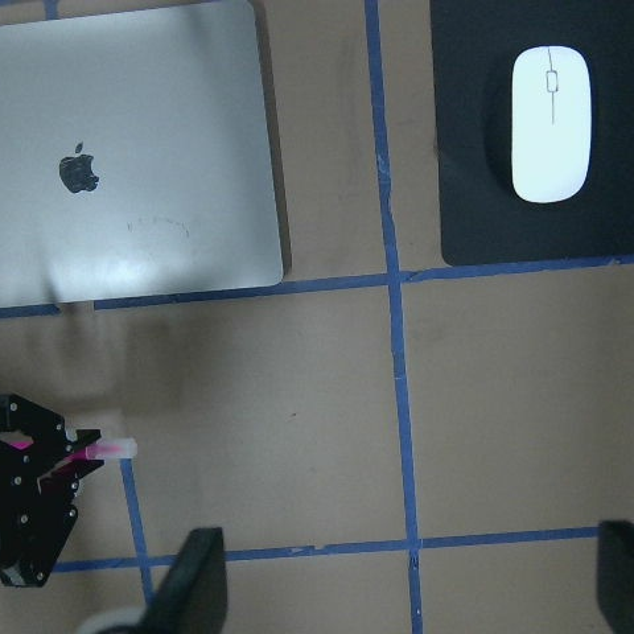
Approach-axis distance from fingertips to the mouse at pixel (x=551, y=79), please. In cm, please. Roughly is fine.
31
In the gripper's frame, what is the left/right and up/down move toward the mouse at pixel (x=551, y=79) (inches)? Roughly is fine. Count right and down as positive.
(5, -8)
